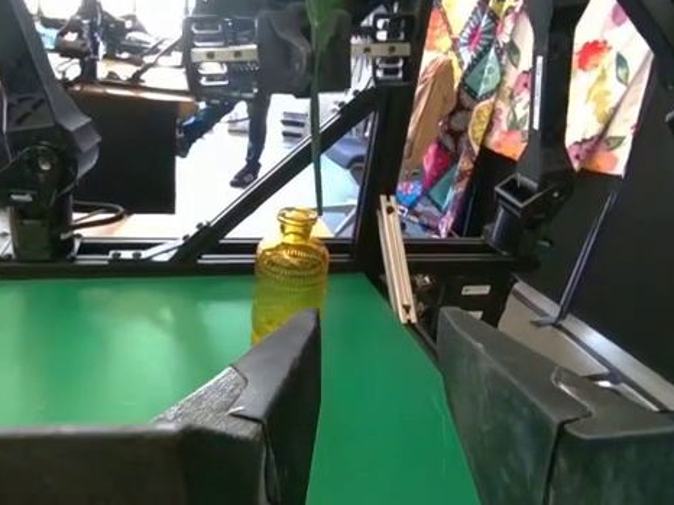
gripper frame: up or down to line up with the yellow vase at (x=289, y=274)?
down
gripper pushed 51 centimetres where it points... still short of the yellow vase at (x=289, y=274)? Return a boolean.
false
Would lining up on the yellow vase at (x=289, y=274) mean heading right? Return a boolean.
false
